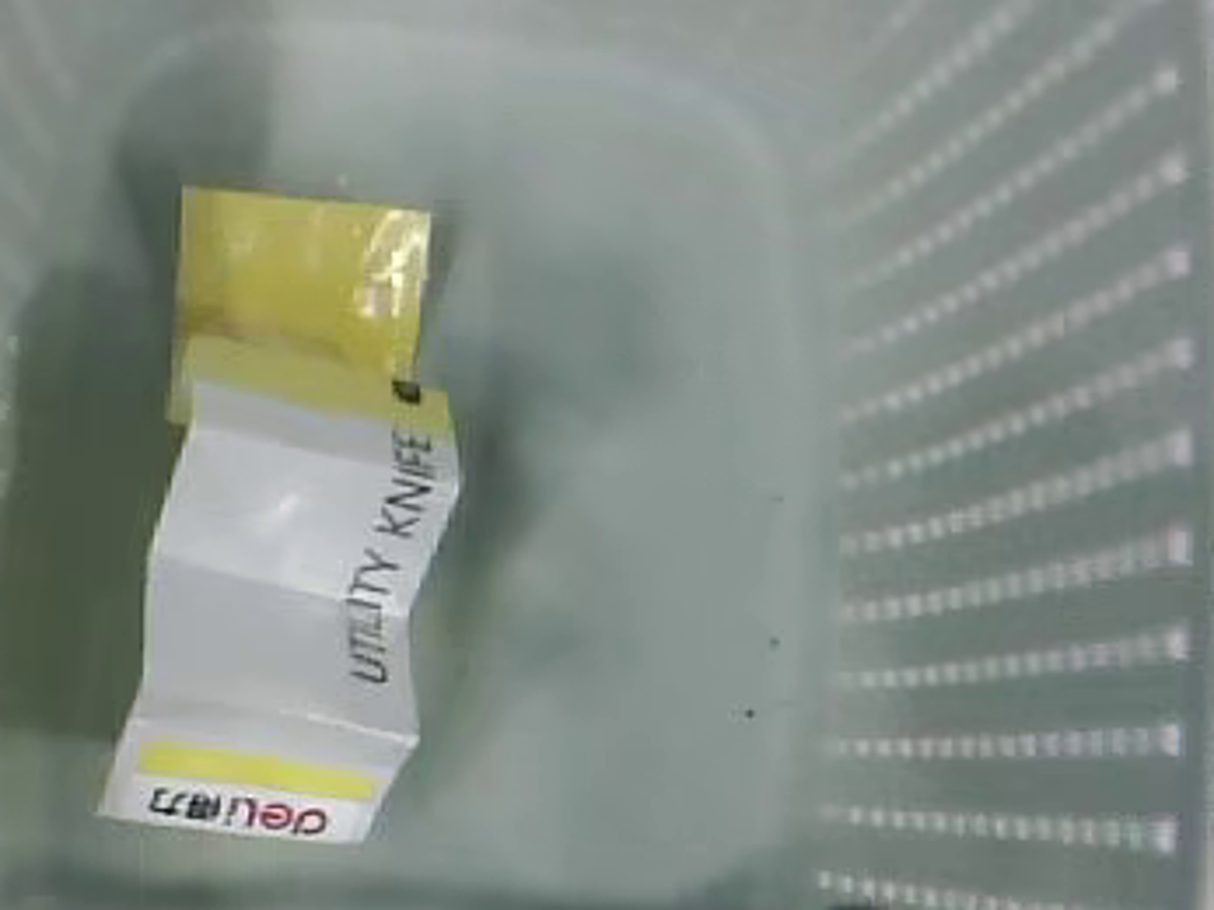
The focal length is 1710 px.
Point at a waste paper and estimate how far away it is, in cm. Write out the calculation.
Location: (285, 603)
Edge pixels: (255, 839), (340, 204)
Span in pixels = √((340 − 255)² + (839 − 204)²) = 641 px
True span ≈ 9.3 cm
Distance = focal length × true span ÷ span in pixels = 1710 × 9.3 ÷ 641 = 24.8 cm
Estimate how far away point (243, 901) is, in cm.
26.0
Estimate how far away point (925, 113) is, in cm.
25.0
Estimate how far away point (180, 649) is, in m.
0.221
